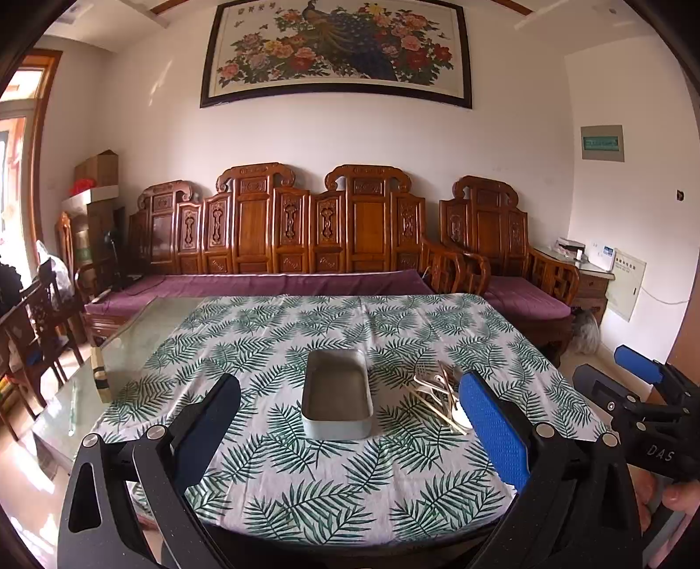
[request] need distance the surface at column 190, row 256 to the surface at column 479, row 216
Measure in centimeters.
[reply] 192.1 cm
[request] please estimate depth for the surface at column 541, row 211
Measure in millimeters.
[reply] 1648 mm
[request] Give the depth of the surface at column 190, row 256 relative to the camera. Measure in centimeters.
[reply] 156.2 cm
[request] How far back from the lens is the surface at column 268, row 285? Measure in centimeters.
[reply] 138.9 cm
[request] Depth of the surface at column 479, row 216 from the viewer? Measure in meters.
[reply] 1.604 m
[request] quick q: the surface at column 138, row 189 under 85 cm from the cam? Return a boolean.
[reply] false
